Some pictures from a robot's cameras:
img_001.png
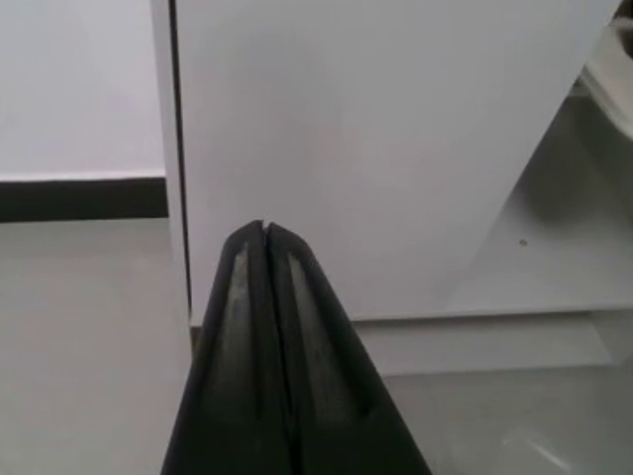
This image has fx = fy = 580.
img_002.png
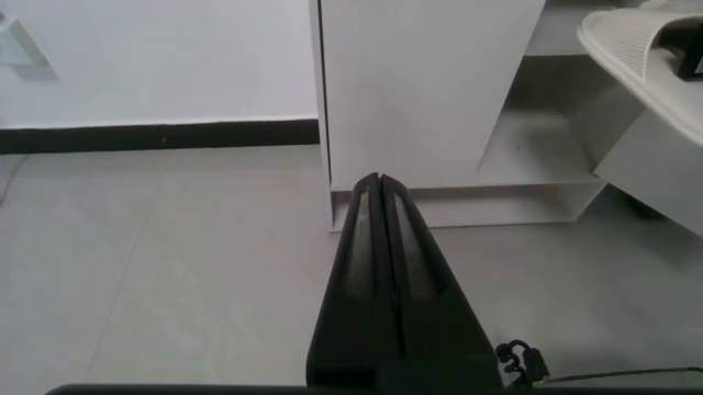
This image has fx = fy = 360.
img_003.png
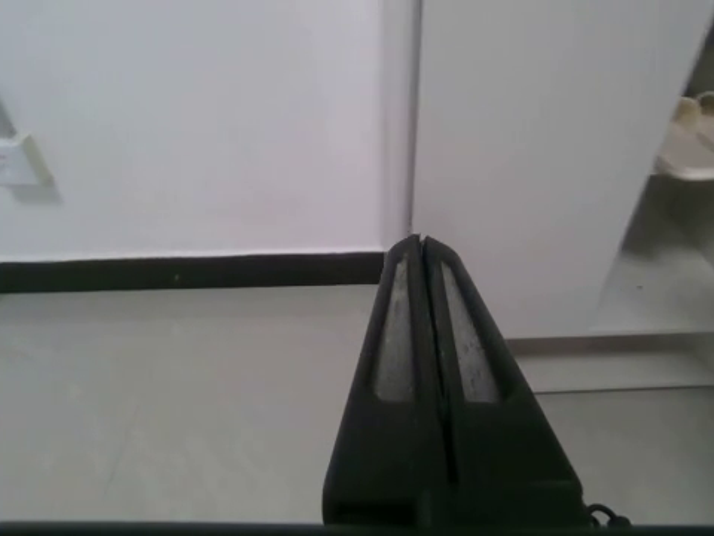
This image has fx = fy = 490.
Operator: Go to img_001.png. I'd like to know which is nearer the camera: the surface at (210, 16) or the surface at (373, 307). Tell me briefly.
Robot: The surface at (210, 16), I think.
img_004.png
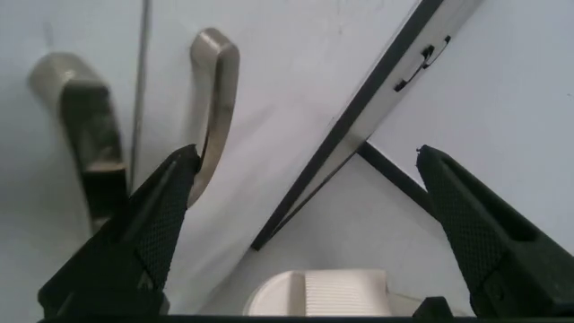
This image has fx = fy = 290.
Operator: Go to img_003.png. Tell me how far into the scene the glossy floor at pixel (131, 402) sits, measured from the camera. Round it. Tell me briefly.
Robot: Somewhere near 0.79 meters.
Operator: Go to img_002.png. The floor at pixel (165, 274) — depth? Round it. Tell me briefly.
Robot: Roughly 0.71 meters from the viewpoint.
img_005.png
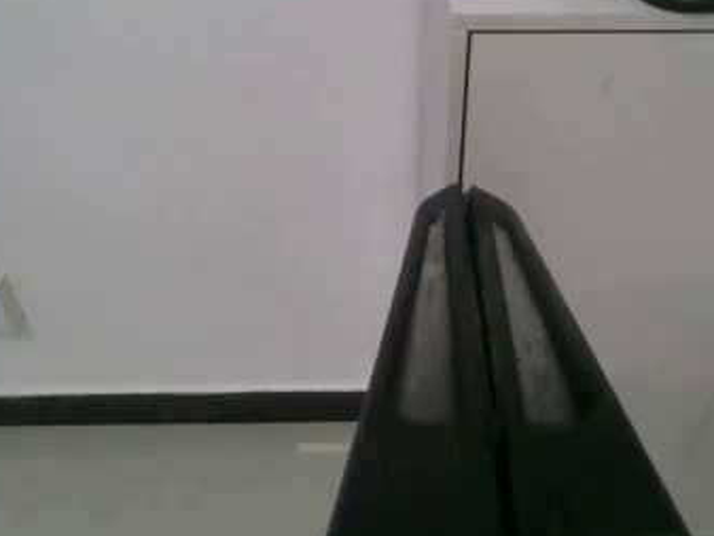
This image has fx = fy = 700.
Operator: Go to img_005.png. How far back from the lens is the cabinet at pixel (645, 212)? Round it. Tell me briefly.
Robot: Somewhere near 0.51 meters.
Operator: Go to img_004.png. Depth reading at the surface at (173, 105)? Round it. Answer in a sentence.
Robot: It's 0.15 meters away.
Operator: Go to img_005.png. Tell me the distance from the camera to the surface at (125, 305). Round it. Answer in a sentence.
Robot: Its depth is about 1.02 meters.
